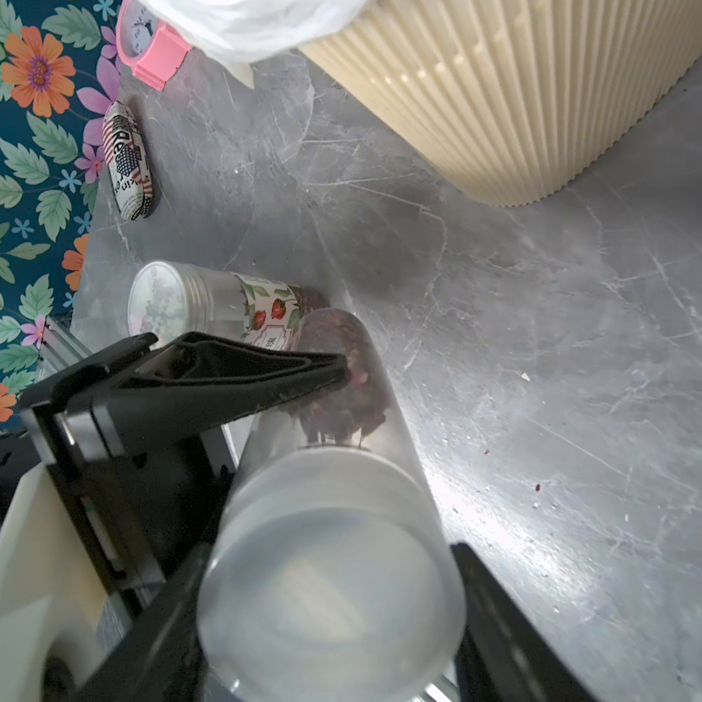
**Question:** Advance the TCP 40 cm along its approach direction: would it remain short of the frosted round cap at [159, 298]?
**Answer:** Nope.

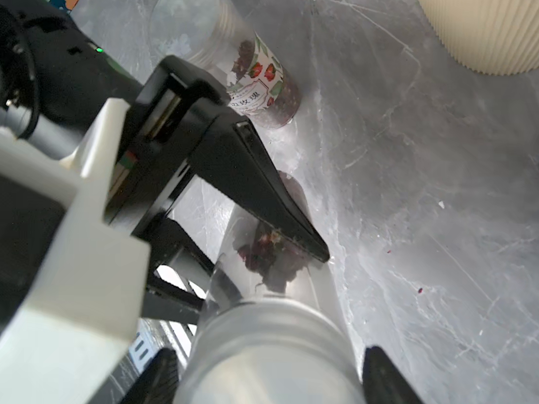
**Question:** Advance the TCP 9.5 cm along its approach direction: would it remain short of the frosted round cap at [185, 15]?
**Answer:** Yep.

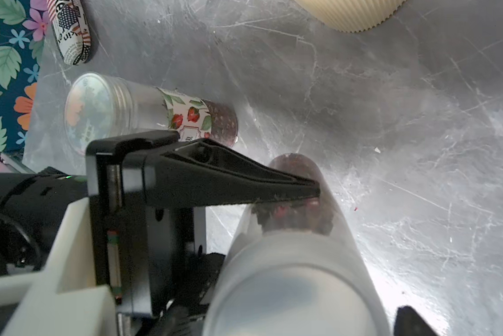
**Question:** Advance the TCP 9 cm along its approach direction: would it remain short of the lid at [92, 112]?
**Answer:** Yep.

